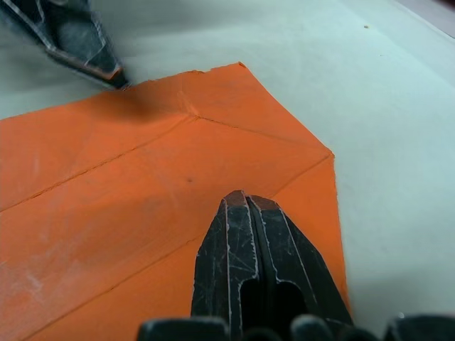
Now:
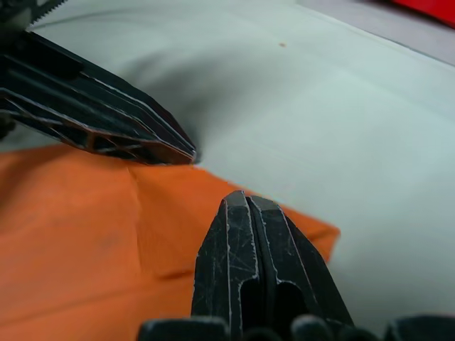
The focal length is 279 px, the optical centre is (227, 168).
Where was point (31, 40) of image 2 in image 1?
moved
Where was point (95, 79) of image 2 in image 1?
moved
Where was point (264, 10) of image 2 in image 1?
out of view
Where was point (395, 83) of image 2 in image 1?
out of view
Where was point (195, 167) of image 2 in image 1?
moved
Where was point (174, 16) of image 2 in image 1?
out of view
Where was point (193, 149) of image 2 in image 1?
moved
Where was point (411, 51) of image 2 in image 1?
out of view
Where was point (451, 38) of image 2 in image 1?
out of view
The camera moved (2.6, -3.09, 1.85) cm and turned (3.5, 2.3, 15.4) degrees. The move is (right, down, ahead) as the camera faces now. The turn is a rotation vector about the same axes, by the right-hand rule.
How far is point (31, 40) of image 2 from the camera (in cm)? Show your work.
In image 1: it moved, so can't triangulate
Depth ≈ 10.3 cm
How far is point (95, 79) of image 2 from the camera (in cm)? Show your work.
In image 1: it moved, so can't triangulate
Depth ≈ 10.9 cm
